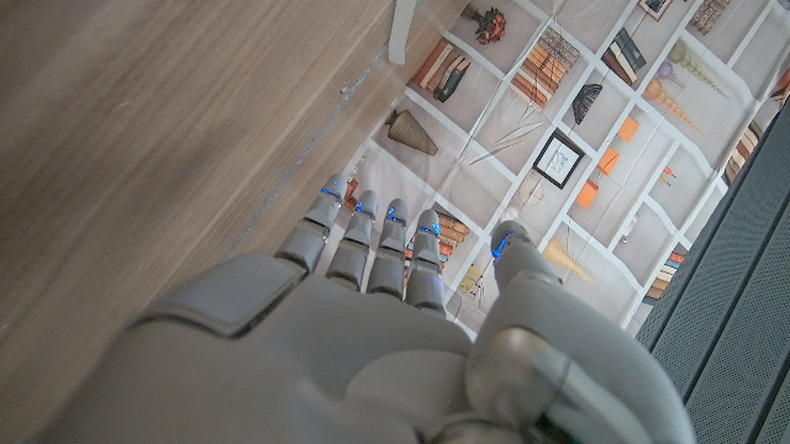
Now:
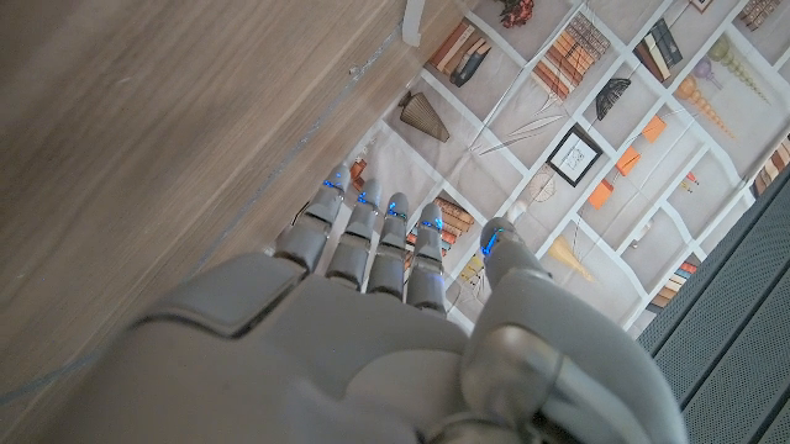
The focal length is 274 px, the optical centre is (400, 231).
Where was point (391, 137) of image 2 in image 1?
[381, 154]
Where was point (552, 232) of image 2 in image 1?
[545, 235]
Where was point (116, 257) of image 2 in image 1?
[108, 297]
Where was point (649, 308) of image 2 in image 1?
[645, 301]
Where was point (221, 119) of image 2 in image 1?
[220, 142]
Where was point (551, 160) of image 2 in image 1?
[537, 166]
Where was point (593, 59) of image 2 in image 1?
[565, 68]
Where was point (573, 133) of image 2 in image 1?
[555, 138]
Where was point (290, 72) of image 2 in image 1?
[287, 92]
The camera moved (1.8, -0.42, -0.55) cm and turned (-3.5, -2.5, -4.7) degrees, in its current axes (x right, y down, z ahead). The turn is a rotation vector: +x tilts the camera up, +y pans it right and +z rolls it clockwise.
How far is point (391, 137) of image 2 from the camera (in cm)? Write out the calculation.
In image 1: (381, 154)
Lens distortion: small
Corrected for the turn = (381, 154) rotated by (3.5, 2.5, 4.7) degrees = (400, 135)
Parallax in x = 400 − 391 = 9 px, too small to triangulate
Depth ≈ 63.5 cm
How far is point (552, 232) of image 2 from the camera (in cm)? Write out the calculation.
In image 1: (545, 235)
Lens distortion: small
Corrected for the turn = (545, 235) rotated by (3.5, 2.5, 4.7) degrees = (560, 231)
Parallax in x = 560 − 552 = 8 px, too small to triangulate
Depth ≈ 68.0 cm
